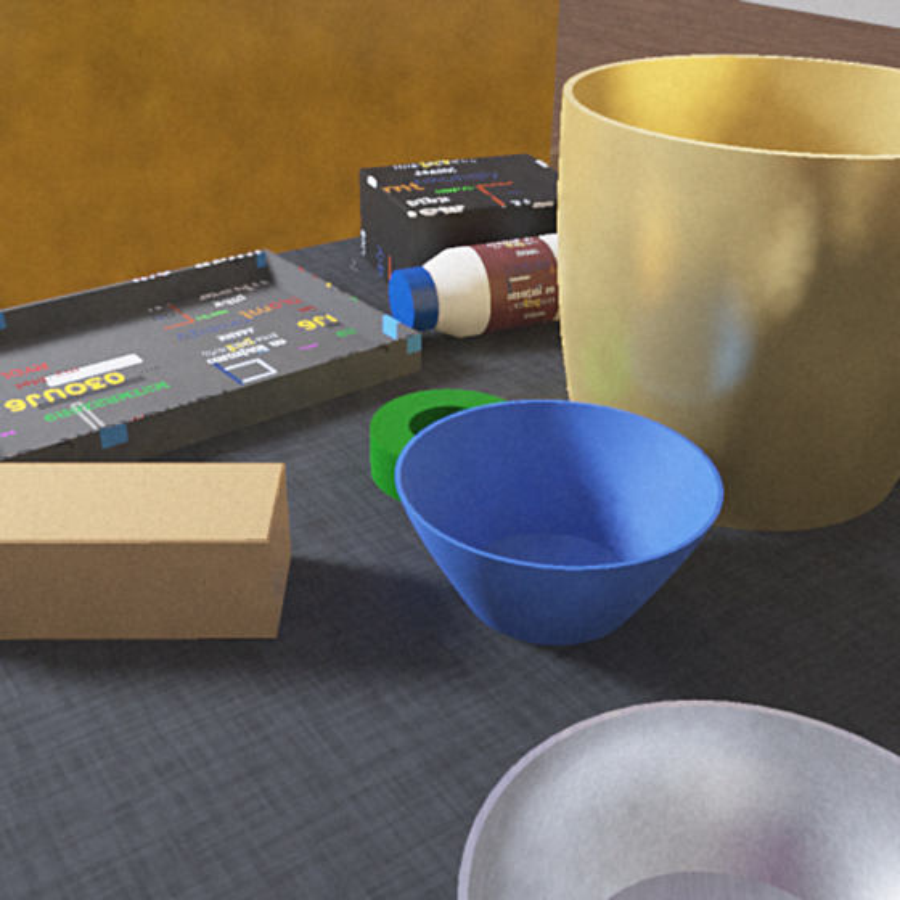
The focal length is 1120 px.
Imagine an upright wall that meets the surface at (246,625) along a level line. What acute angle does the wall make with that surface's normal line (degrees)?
90
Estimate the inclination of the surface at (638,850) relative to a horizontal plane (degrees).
42
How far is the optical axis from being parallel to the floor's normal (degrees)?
60
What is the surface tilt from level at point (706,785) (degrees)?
55
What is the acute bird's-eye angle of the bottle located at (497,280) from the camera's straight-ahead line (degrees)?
65
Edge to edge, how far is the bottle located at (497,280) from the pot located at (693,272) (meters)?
0.05
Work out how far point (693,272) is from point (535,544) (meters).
0.11
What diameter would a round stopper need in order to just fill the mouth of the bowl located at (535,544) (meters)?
0.10
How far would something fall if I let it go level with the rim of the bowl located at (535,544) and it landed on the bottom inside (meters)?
0.04
